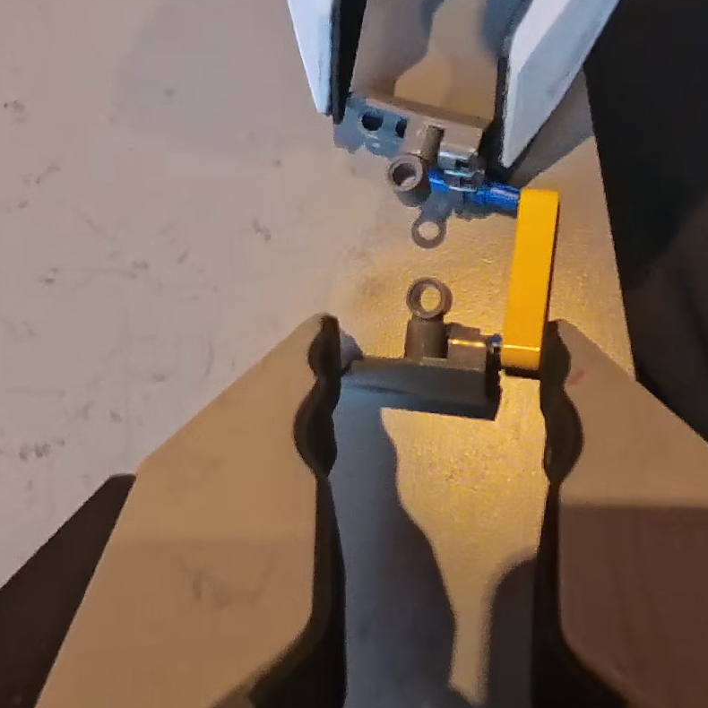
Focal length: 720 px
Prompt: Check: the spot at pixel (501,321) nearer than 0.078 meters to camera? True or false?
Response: false

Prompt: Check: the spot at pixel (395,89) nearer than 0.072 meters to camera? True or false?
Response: false

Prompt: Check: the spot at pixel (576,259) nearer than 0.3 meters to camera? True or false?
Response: true

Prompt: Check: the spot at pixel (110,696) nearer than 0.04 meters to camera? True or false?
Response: false

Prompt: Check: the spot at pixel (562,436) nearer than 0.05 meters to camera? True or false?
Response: false

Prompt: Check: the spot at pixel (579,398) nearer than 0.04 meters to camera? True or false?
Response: false

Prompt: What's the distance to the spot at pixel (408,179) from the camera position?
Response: 0.148 meters

